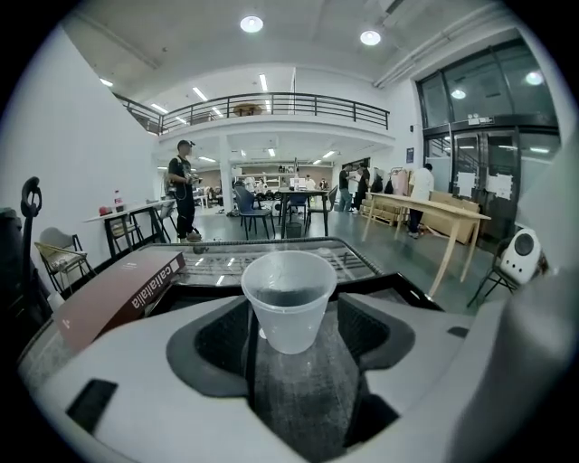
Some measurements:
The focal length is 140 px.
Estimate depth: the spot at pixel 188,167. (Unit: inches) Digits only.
64.5
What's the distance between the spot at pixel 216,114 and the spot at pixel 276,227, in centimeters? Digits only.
390.6
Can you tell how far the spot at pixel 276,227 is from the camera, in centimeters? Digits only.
257.5
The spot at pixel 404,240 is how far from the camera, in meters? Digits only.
1.987
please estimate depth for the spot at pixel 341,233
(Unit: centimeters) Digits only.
234.3
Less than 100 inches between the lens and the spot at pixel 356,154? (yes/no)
no
